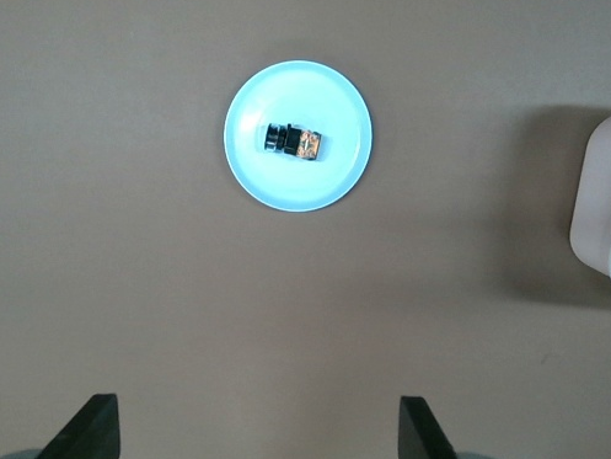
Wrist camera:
camera range to the switch @ <296, 140> ... 59 cm
distance between the plate @ <335, 177> and the switch @ <296, 140> ... 7 cm
real distance the point at <33, 357> to the point at <11, 422> ... 11 cm
lens-to-plate @ <335, 177> distance ... 62 cm
the point at <76, 124> camera range ... 62 cm
measured depth of the point at <33, 357> ... 67 cm
estimated 3D distance, the point at <76, 124> to the point at <135, 20> ... 15 cm
